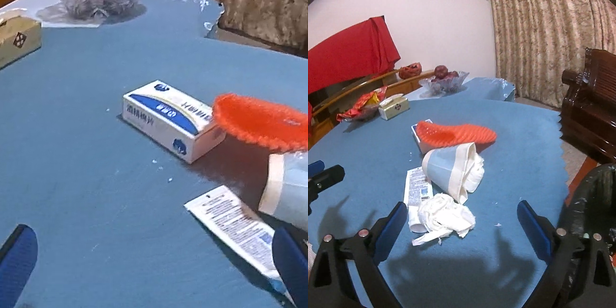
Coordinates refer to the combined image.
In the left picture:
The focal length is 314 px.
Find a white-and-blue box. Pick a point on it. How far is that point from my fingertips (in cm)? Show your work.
Where the fingertips would meet: pixel (155, 228), depth ~ 13.1 cm
White-and-blue box: pixel (171, 120), depth ~ 30.4 cm
Ahead = object depth - fingertip depth = 30.4 - 13.1 = 17.3 cm
Right of the fingertips ~ 1.6 cm
Down from the fingertips ~ -6.0 cm
Total distance = sqrt(ahead**2 + right**2 + down**2) = sqrt(17.3**2 + 1.6**2 + (-6.0)**2) = 18.4 cm
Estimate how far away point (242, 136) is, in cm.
24.9
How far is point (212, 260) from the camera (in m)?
0.221
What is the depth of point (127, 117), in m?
0.346
